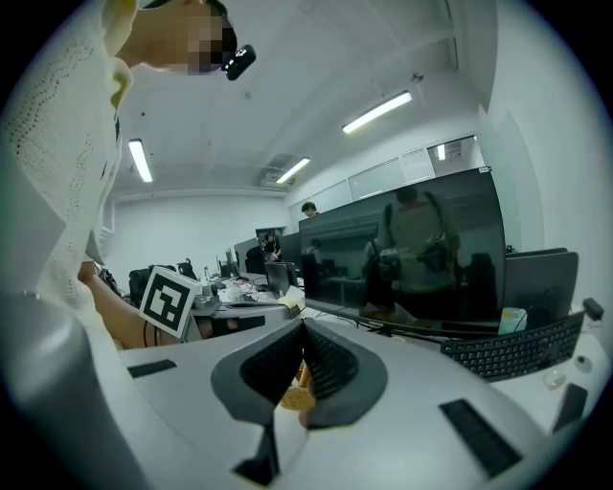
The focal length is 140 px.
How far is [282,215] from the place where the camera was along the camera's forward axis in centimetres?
464.3

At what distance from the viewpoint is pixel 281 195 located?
4524 millimetres

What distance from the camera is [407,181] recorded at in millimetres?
2103

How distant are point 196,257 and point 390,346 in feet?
13.413

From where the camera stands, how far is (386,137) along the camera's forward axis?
2121 millimetres

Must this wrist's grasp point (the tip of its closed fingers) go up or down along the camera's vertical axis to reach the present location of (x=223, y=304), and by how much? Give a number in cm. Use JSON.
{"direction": "down", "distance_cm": 3.7}

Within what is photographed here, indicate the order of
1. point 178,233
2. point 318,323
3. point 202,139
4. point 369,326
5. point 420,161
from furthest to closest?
1. point 178,233
2. point 202,139
3. point 420,161
4. point 369,326
5. point 318,323

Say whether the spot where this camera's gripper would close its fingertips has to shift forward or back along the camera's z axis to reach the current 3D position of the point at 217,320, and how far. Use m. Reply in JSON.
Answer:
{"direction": "forward", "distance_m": 0.043}

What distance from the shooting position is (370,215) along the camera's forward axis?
1.219 ft

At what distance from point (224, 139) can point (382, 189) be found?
326.6 cm

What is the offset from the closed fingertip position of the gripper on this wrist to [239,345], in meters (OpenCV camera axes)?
(-0.028, 0.000, -0.042)

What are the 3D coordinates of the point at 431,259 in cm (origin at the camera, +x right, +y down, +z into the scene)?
(27.7, 2.9, 26.1)

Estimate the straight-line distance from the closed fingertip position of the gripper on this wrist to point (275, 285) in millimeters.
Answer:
992

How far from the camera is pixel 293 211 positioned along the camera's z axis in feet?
14.433

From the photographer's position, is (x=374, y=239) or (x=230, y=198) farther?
(x=230, y=198)

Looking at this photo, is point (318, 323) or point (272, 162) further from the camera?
point (272, 162)

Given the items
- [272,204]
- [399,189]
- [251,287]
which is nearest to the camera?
[399,189]

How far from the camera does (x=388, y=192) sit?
33.0 centimetres

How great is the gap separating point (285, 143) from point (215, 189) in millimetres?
2118

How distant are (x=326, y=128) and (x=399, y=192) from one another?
343.4 cm

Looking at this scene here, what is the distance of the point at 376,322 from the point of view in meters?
0.355

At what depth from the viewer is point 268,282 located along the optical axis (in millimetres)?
919

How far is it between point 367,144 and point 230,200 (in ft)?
12.057

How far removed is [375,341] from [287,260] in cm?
126.6

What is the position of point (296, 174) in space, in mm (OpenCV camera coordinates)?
(-286, -2117, 3971)

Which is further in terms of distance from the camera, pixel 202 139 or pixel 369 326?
pixel 202 139

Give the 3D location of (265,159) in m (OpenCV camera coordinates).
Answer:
(-1.042, -2.262, 3.331)
